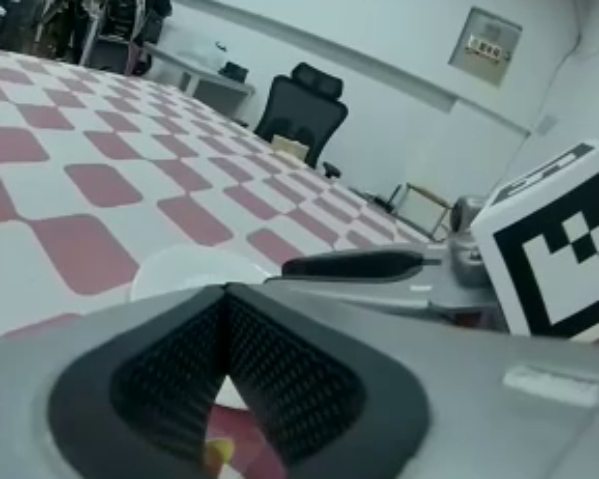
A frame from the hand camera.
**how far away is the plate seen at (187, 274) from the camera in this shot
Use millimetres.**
Estimated at 260 millimeters.

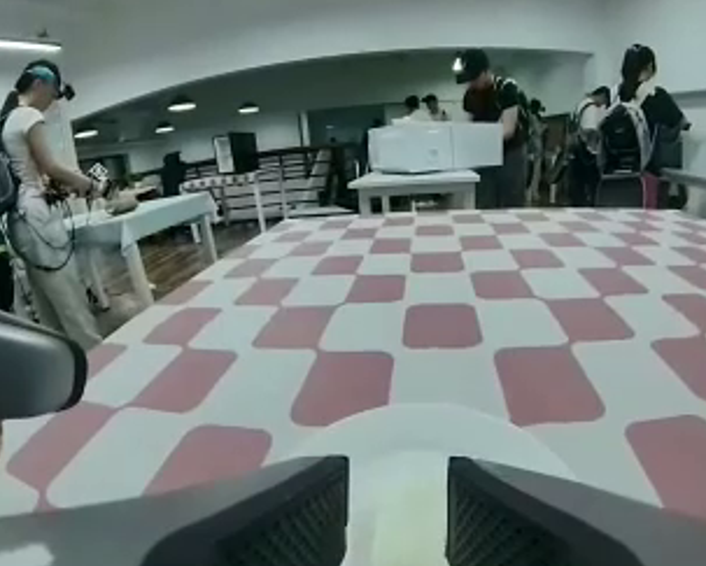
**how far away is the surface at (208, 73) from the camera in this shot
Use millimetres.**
Estimated at 4355 millimeters.

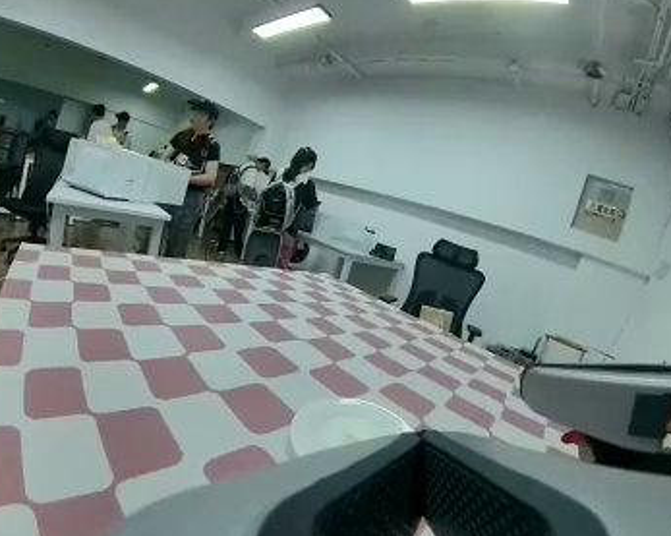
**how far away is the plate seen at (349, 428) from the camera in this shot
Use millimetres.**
Estimated at 318 millimeters.

